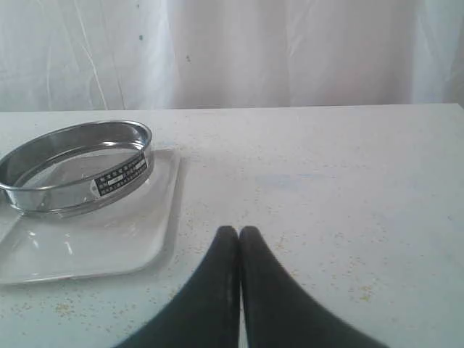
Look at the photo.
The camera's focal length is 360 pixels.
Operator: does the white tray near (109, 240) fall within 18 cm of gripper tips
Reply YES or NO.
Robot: NO
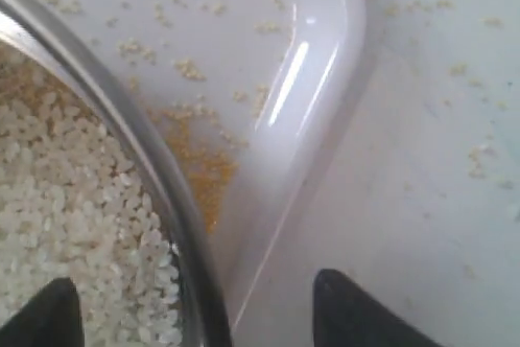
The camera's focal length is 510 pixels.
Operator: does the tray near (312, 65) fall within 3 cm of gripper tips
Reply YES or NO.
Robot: NO
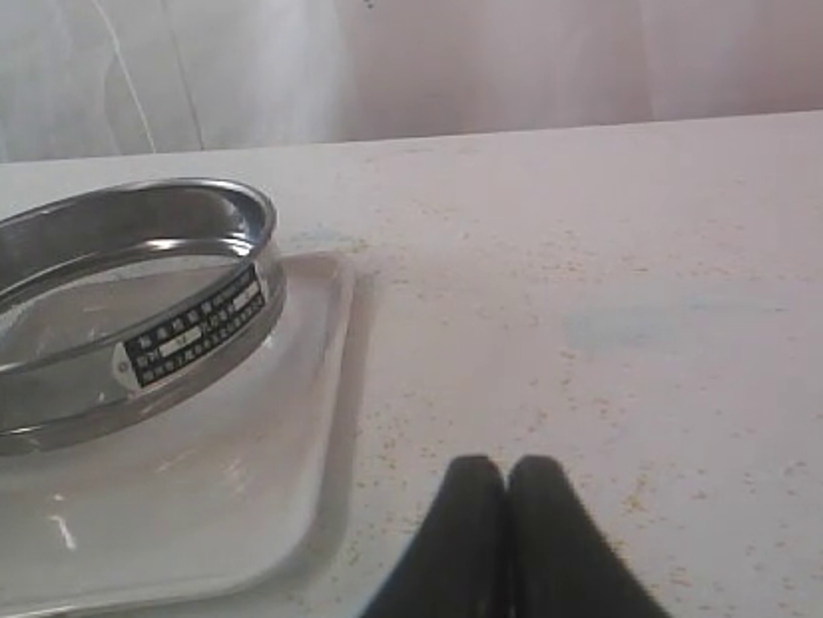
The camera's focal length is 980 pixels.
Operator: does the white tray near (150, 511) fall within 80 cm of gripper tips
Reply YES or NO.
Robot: YES
